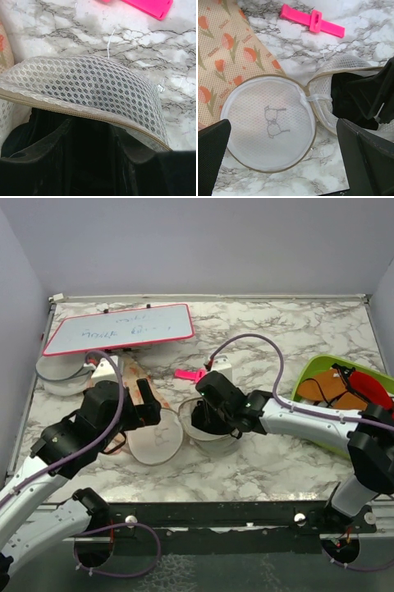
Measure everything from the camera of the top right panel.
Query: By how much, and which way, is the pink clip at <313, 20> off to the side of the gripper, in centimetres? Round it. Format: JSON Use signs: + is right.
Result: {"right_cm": 6}
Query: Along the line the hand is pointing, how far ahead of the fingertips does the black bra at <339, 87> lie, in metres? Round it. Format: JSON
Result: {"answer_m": 0.14}
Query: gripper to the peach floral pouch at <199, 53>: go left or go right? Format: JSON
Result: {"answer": "left"}
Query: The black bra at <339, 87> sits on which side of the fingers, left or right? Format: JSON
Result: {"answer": "right"}
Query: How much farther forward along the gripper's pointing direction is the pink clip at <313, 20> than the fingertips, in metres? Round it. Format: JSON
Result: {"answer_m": 0.30}
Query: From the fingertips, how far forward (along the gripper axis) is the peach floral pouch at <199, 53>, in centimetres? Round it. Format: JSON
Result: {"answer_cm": 17}
